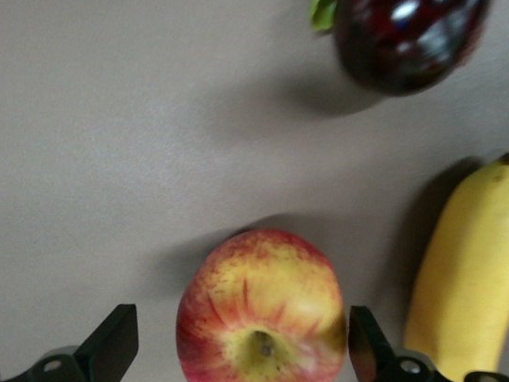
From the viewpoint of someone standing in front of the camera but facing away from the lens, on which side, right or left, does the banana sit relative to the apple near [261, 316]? Right
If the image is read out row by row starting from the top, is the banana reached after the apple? No
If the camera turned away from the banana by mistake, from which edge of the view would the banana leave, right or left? Right
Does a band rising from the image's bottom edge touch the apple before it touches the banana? Yes
